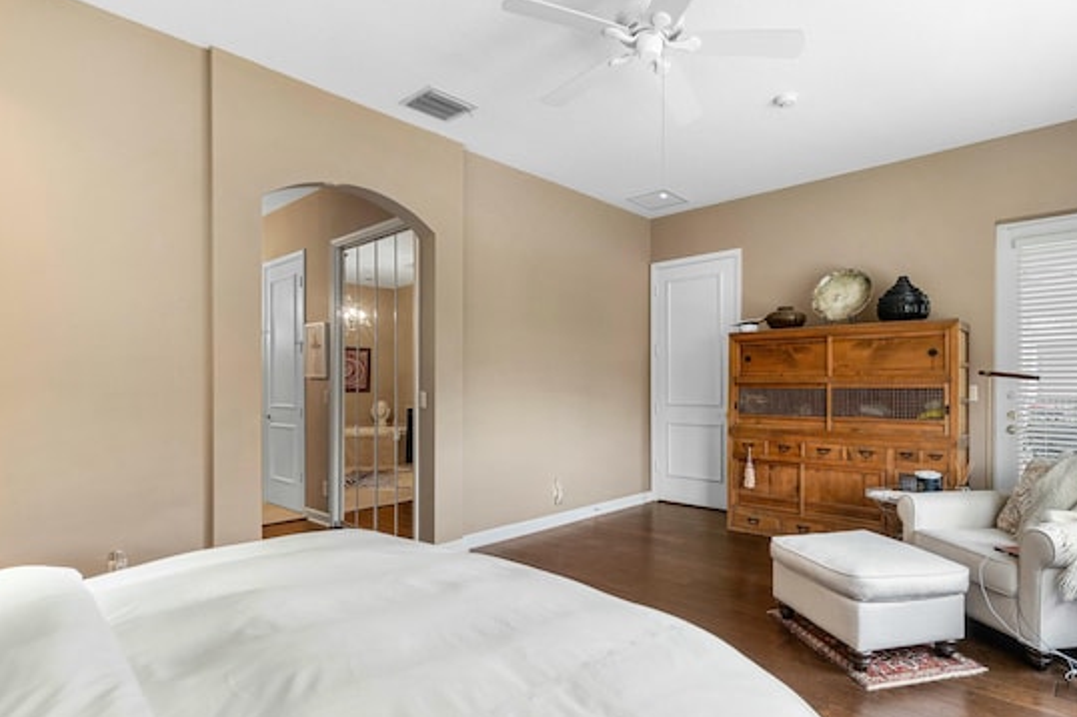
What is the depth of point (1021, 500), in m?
3.041
